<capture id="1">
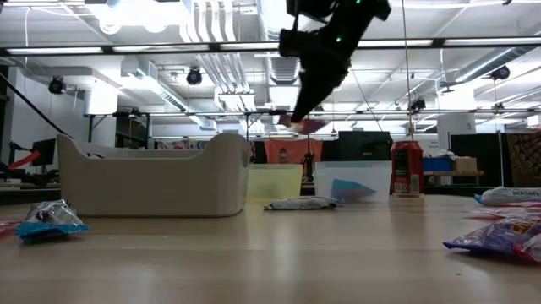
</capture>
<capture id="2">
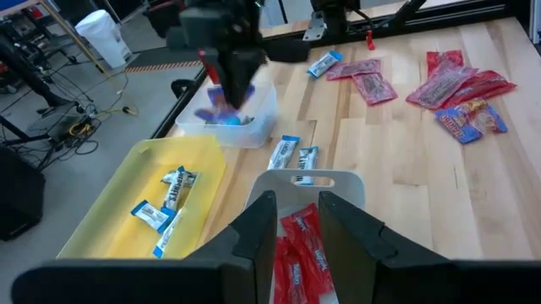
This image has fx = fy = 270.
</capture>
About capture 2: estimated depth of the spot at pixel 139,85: 122.6 inches
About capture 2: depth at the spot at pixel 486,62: 19.1 inches
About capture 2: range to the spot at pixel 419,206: 13.7 inches
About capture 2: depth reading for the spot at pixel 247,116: 22.6 inches
